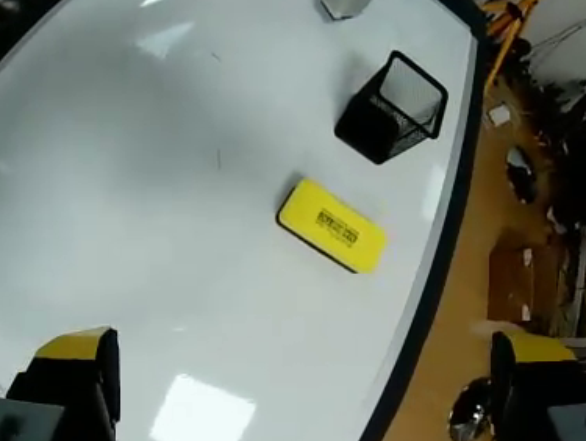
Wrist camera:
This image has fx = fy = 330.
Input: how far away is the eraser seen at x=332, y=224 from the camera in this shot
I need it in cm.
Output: roughly 31.9 cm
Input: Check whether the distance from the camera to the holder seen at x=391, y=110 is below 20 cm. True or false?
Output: false
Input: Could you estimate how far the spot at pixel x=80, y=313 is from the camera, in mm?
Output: roughly 250 mm
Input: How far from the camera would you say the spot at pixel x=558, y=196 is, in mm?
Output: roughly 1721 mm
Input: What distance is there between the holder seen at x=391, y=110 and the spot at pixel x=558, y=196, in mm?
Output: roughly 2246 mm
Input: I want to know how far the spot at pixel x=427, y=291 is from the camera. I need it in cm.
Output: roughly 37.5 cm
